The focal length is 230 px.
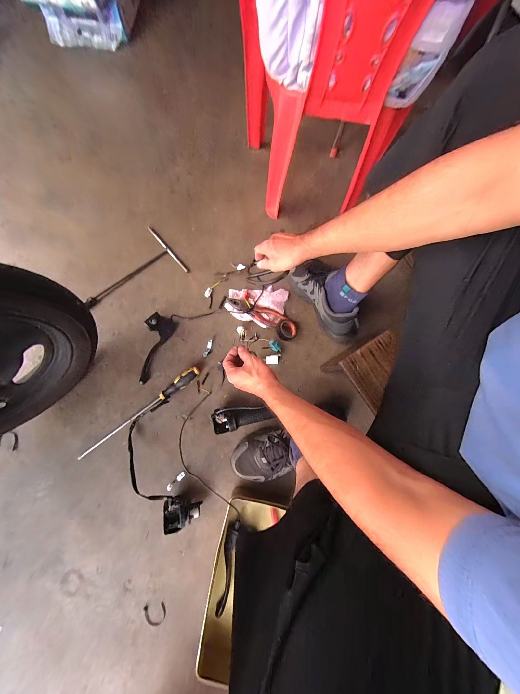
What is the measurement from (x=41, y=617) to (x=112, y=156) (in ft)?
4.098

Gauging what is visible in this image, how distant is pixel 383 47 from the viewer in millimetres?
371

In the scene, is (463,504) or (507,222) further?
(507,222)

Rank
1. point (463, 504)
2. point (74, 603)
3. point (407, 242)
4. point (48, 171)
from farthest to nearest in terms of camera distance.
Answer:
point (48, 171) → point (74, 603) → point (407, 242) → point (463, 504)

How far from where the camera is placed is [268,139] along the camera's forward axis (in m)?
0.800

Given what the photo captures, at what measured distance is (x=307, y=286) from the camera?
24.04 inches

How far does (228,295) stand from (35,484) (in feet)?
2.214

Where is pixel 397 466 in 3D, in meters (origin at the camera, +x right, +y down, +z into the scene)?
(0.145, 0.125, 0.240)

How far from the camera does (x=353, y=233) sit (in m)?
0.336

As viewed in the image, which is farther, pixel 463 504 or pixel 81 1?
pixel 81 1

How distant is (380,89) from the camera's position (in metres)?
0.440

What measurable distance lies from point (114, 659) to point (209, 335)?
2.327 feet

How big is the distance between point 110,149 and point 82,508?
1.088 metres

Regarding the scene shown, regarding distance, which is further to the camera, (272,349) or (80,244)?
(80,244)

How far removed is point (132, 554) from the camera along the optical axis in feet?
1.661

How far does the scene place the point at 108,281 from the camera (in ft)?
2.227

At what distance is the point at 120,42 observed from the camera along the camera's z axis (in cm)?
94.9

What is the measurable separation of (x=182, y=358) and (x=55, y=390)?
29.4 centimetres

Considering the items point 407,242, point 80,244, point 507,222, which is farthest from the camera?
point 80,244

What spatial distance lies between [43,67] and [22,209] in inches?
29.98

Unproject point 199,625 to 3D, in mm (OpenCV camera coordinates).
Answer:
(-135, 622, 510)

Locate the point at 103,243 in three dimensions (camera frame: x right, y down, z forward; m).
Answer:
(-0.484, -0.321, 0.706)

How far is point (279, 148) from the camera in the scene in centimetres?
59.0
